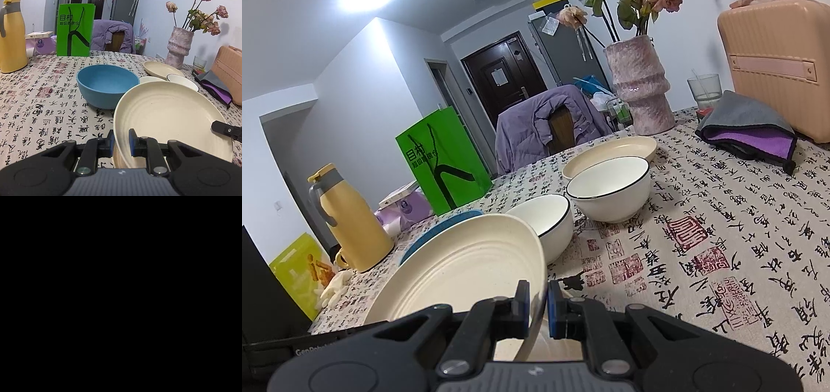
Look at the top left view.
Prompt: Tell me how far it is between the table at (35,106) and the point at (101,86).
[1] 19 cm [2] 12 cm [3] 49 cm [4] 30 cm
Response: [1]

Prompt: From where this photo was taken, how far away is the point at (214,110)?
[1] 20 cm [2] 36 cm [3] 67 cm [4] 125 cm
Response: [1]

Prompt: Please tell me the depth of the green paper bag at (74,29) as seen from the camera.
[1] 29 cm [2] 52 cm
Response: [2]

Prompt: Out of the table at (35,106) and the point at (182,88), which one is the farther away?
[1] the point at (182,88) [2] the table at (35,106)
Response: [2]

